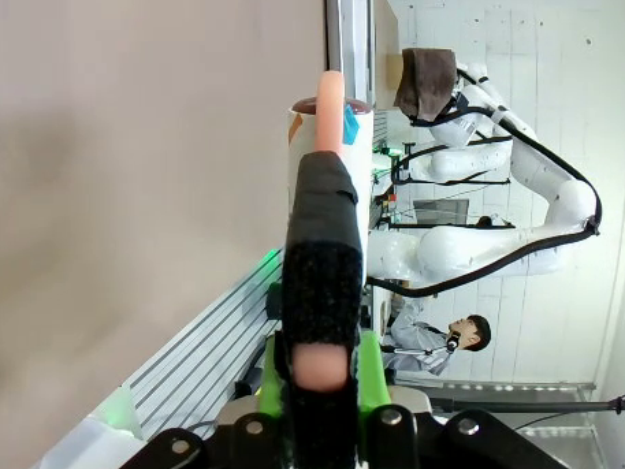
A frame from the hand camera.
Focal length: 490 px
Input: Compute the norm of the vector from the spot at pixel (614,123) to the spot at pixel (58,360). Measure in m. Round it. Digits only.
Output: 4.60
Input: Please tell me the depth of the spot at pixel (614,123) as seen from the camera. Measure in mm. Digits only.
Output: 3731
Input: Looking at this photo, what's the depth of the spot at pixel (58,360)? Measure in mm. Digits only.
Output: 248
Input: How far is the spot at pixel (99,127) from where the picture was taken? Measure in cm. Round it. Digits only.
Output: 28
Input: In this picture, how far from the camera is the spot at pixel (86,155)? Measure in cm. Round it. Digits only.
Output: 27
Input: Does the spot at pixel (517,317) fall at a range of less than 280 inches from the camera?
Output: Yep
